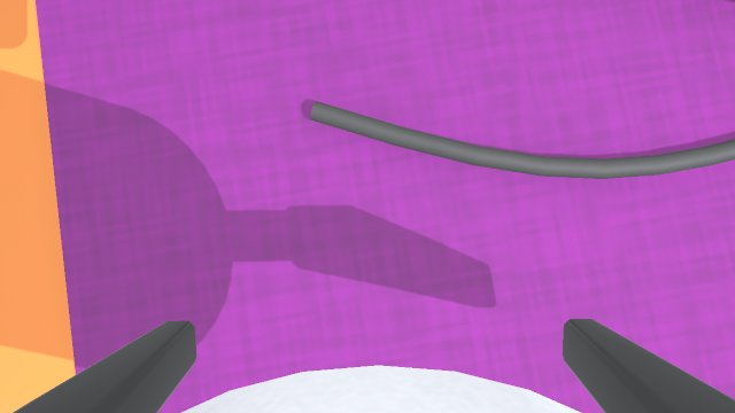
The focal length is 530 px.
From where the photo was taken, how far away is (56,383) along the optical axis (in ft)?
0.54

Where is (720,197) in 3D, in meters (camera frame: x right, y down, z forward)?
(0.109, -0.003, 0.165)

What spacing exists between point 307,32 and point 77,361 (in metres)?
0.12

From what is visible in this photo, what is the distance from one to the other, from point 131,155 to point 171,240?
30mm

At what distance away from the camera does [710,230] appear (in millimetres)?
164

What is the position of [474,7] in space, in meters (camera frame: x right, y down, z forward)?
(0.035, -0.065, 0.173)

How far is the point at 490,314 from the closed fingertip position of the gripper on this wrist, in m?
0.04

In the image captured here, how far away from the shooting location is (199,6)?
174 mm

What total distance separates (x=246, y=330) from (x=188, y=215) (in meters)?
0.04

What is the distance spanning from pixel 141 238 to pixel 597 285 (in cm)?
14.1

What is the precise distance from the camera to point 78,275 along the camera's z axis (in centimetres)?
16.5

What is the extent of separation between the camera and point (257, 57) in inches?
6.77

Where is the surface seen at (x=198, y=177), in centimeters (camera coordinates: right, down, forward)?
(-5.3, -0.9, 16.8)

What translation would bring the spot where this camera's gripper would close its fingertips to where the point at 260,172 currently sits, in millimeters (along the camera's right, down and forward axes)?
(-36, -44, 33)

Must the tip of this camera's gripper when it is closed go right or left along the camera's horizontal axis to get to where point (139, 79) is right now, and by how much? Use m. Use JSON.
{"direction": "left", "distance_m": 0.076}

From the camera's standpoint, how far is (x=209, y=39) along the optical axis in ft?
0.57

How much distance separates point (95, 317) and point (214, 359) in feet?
0.13

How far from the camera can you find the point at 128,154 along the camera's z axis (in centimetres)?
16.9

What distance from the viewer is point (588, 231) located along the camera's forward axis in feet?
0.54

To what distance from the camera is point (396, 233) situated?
0.541ft

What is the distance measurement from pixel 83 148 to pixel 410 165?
0.341 ft
